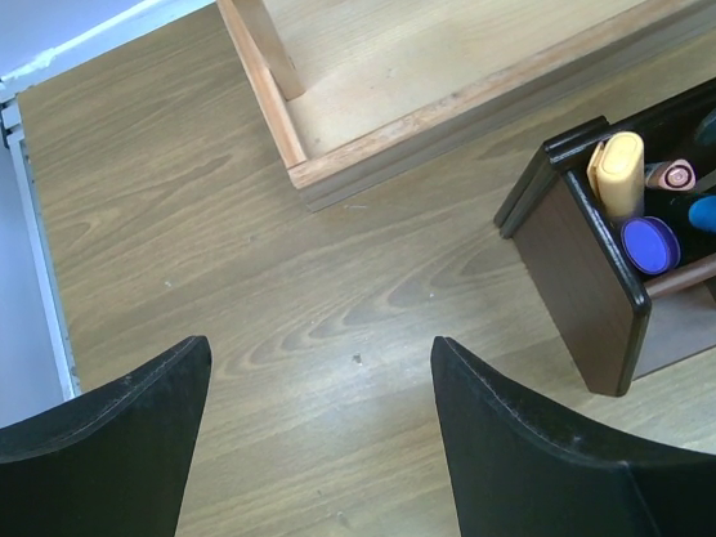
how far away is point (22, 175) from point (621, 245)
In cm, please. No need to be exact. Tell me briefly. Point (22, 175) lies at a distance from point (621, 245) of about 50 cm.
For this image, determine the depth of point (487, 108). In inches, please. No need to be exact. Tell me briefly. Point (487, 108) sits 14 in from the camera.
